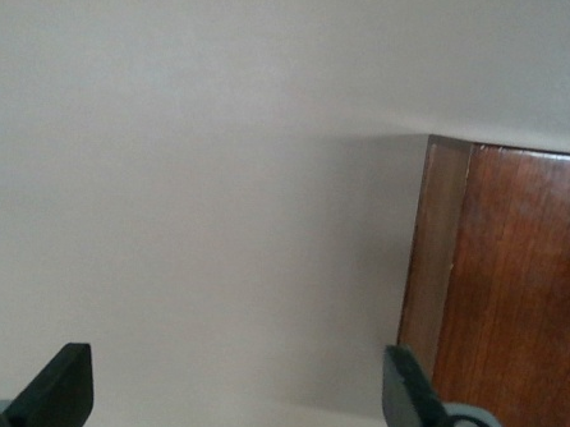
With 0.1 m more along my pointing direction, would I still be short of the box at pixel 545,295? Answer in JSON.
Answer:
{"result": true}
